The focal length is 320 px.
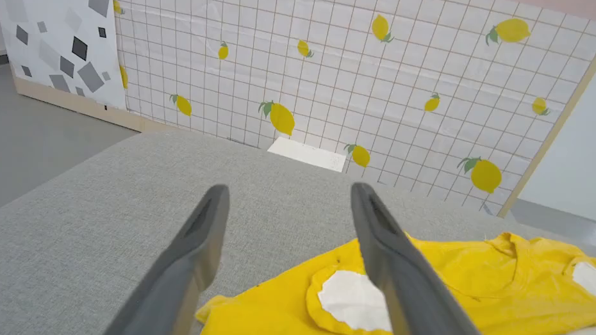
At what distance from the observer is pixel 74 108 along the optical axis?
1.108 metres

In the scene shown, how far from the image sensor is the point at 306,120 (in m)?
0.916

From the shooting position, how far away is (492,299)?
25.6 centimetres

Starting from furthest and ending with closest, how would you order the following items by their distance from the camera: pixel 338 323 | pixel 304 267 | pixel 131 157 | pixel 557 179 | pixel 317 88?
pixel 557 179 → pixel 317 88 → pixel 131 157 → pixel 304 267 → pixel 338 323

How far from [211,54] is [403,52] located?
51.8 centimetres

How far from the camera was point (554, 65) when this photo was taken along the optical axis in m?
0.713

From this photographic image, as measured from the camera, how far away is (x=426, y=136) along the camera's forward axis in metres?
0.853

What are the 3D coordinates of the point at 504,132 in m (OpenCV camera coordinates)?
(0.511, -0.086, 0.801)

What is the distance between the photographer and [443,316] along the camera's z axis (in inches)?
2.51

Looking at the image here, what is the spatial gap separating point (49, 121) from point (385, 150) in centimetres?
115.5

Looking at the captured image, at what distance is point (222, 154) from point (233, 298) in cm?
22.7

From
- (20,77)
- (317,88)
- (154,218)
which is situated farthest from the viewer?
(20,77)

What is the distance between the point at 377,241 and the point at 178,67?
38.85 inches

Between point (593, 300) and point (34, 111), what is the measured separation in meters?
1.524

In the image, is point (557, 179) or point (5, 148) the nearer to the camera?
point (5, 148)

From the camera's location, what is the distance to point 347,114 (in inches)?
34.62

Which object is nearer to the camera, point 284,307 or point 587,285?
point 284,307

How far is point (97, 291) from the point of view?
21.2 cm

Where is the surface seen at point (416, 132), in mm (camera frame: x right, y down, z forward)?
(314, -95, 854)

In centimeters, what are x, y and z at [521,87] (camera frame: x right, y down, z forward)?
(51.6, -18.6, 74.8)

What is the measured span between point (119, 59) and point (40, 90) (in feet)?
1.432

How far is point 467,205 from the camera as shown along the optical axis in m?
0.912

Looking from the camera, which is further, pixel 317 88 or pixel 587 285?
pixel 317 88
